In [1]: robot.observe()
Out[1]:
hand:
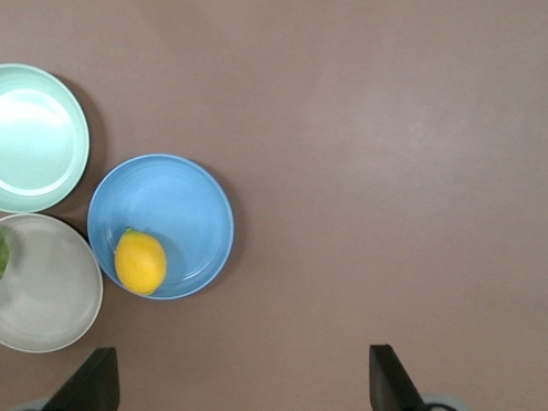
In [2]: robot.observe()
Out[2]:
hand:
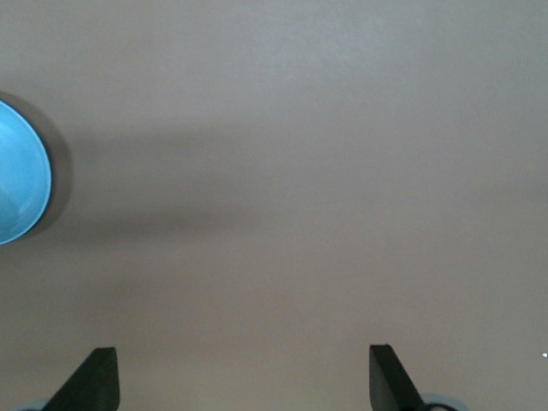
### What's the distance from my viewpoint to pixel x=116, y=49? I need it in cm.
51

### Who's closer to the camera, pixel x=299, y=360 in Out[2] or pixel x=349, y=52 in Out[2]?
pixel x=349, y=52 in Out[2]

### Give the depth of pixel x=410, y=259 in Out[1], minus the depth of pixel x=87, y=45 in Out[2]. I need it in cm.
8

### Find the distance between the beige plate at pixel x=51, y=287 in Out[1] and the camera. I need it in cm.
61

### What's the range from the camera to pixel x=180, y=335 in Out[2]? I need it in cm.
62

